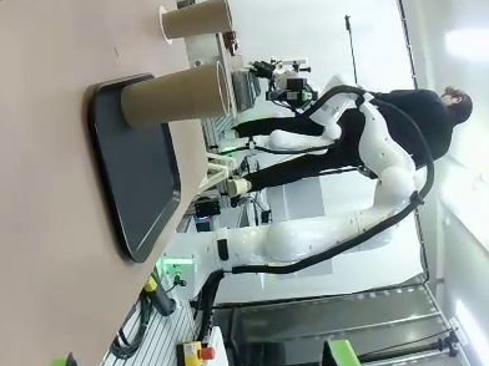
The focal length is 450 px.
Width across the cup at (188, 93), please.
about 6.9 cm
